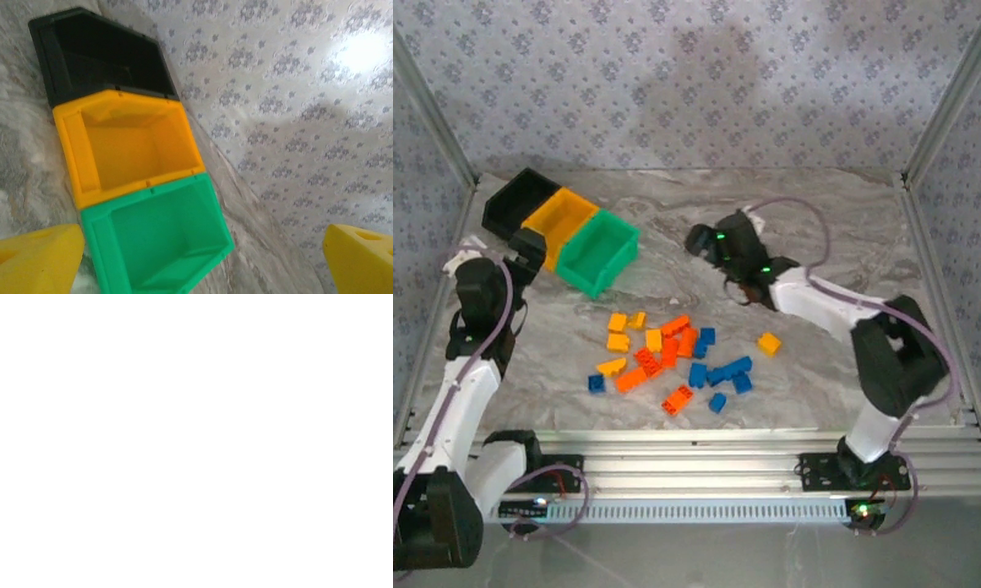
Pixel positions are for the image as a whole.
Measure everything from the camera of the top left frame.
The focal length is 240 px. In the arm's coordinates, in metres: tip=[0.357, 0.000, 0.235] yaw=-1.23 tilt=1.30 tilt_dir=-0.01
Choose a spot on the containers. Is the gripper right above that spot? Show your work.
Containers: pixel (132, 147)
Where the gripper would land: (2, 293)
Offset right in the image ≈ 0.083 m
Offset up in the image ≈ 0.207 m
Image right, in the arm's axes = (cos(yaw), sin(yaw)) = (cos(-1.23), sin(-1.23)) = (0.334, -0.942)
Image up, in the arm's axes = (-sin(yaw), cos(yaw)) = (0.942, 0.334)
Move = offset right × image right + offset up × image up = 0.083 × (0.334, -0.942) + 0.207 × (0.942, 0.334) = (0.223, -0.009) m
Goal = tip + move = (0.357, 0.000) + (0.223, -0.009) = (0.580, -0.009) m
Length of the move = √(0.223² + (-0.009)²) = 0.223 m
Lined up (within 0.02 m)? 0.223 ≥ 0.02, so no
